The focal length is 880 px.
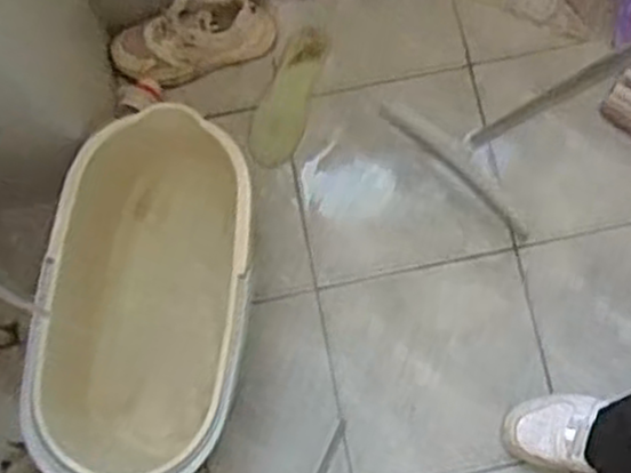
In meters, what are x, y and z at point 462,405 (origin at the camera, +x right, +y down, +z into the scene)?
(0.201, 0.231, 1.203)

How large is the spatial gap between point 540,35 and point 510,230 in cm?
31.1

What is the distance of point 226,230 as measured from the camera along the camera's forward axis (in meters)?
1.279

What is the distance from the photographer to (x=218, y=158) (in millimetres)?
1245

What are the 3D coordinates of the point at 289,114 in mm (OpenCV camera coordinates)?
(-38, -183, 1332)

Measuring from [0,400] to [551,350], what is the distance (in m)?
0.762

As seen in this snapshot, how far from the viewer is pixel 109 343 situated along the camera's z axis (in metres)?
1.242

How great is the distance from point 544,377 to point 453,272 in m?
0.195

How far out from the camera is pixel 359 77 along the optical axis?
52.58 inches

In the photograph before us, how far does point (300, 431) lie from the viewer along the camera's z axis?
4.055ft

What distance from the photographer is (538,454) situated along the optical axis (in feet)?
3.794

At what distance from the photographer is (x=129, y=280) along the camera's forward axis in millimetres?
1246

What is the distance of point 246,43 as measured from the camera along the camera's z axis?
1315mm

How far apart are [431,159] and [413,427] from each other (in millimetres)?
384

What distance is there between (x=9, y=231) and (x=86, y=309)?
19.1cm

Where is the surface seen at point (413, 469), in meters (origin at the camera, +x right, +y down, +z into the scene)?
(0.134, 0.319, 1.214)

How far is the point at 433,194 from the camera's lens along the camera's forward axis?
4.204ft

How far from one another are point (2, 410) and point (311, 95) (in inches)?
24.32
